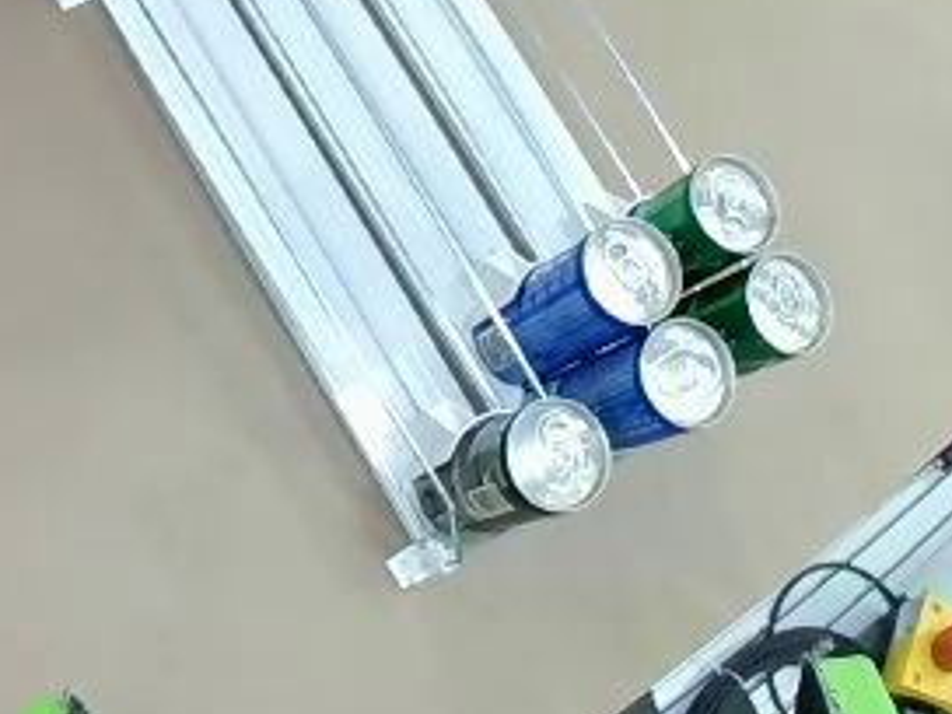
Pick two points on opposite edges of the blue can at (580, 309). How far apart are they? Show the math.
Real size ~ 4.9 cm
Opposite edges: (550, 261), (604, 347)
Apparent size = sqrt((604 - 550)**2 + (347 - 261)**2) = 102 px
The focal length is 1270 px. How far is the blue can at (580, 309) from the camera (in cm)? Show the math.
Depth = focal length * real size / apparent size = 1270 * 4.9 / 102 = 61.0 cm
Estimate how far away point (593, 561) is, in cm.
69.2
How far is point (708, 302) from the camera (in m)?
0.630
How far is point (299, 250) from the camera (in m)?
0.672
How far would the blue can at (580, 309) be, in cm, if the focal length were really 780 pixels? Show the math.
Depth = focal length * real size / apparent size = 780 * 4.9 / 102 = 37.5 cm
